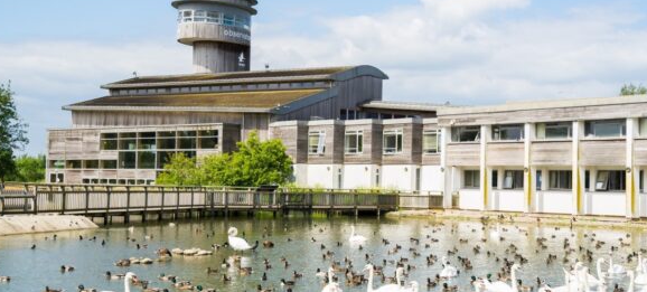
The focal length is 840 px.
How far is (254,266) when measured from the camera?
32.4m

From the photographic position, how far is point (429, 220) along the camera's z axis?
59183 millimetres

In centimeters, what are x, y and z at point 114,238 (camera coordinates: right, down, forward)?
(-1012, 451, 4119)

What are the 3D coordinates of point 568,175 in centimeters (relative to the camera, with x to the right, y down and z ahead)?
(1755, 209, 6000)

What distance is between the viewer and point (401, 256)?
121 feet

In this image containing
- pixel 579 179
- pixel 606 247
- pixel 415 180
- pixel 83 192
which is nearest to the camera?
pixel 606 247

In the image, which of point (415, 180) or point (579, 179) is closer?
point (579, 179)

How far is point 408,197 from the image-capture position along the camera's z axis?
6494 centimetres

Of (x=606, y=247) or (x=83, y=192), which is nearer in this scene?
(x=606, y=247)

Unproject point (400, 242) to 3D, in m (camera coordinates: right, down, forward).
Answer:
(3.93, 4.94, 43.12)

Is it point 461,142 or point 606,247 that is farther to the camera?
point 461,142

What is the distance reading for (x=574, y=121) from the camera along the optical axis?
56755 millimetres

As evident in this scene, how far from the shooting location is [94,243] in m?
38.9

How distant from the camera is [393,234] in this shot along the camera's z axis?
47.9 metres

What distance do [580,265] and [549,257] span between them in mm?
9412

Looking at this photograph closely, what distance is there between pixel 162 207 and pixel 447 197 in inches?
914

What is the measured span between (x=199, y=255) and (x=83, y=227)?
12.3 metres

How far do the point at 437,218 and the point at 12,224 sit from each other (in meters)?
30.0

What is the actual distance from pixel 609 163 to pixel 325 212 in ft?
67.6

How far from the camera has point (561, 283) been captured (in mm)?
29163

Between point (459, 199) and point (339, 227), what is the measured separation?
55.3 feet

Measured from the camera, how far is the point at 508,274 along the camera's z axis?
1220 inches

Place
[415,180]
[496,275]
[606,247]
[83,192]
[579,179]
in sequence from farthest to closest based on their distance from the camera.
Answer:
[415,180] > [579,179] > [83,192] > [606,247] > [496,275]
